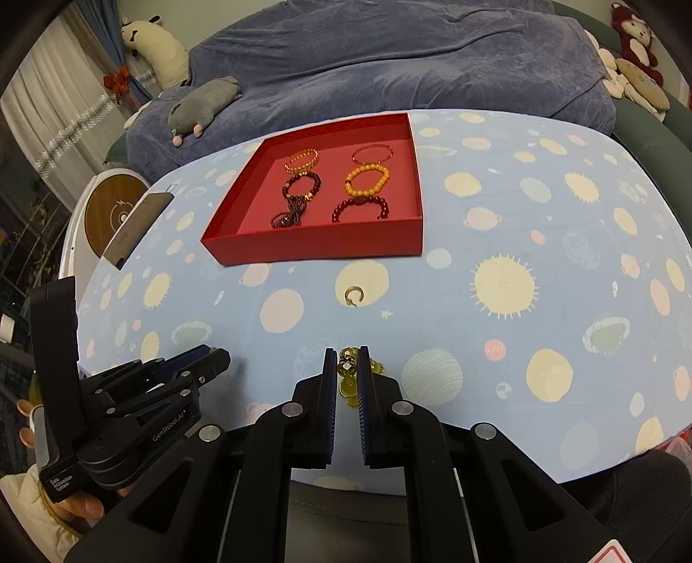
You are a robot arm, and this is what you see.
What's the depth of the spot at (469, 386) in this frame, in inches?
7.2 in.
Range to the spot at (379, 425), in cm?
7.2 cm.
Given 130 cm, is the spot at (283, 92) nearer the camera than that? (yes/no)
Yes.
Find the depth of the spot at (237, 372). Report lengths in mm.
236 mm.
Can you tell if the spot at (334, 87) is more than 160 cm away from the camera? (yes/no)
No.
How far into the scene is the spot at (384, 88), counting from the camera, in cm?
70.8 cm.
